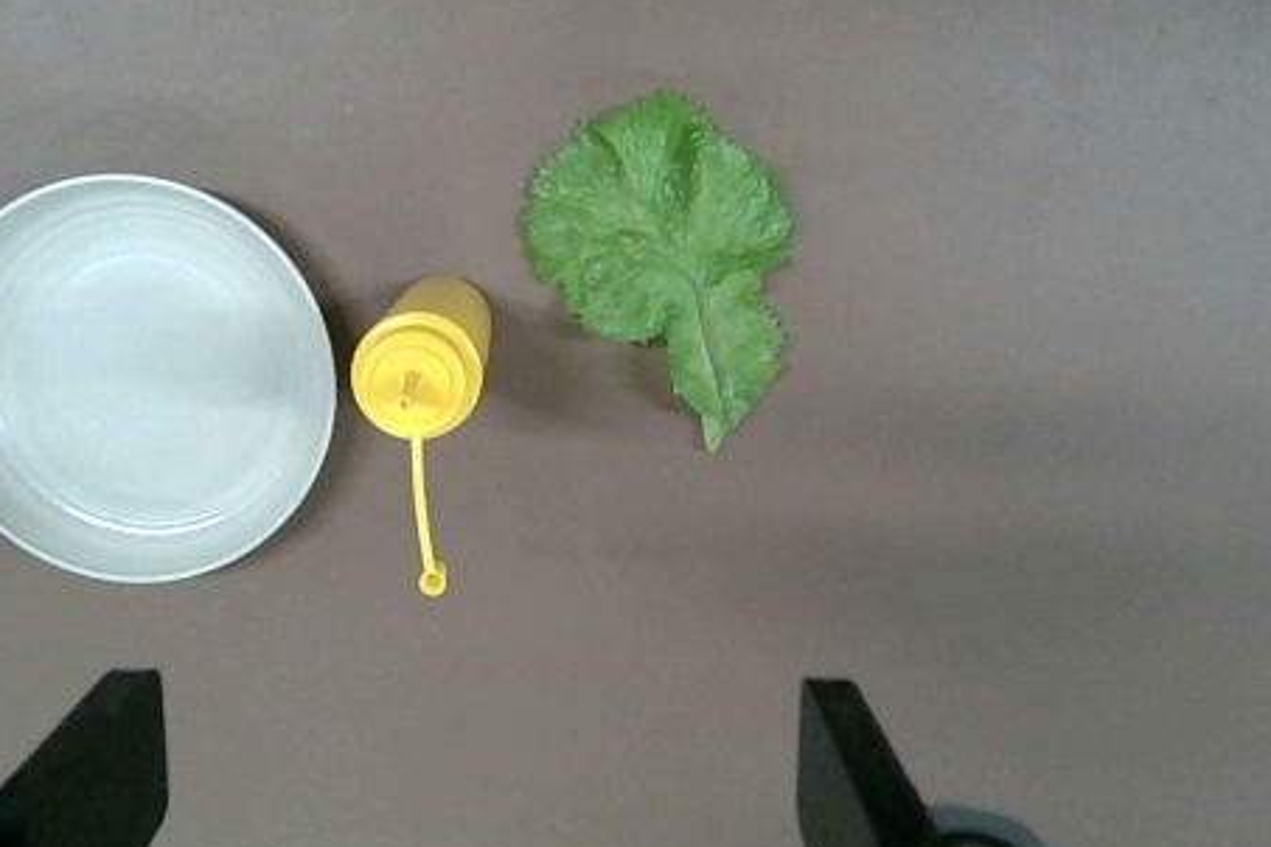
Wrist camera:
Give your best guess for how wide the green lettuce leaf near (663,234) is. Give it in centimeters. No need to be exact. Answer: 14
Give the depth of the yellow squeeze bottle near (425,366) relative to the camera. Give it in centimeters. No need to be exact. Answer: 38
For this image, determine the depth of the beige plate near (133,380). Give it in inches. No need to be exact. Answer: 21
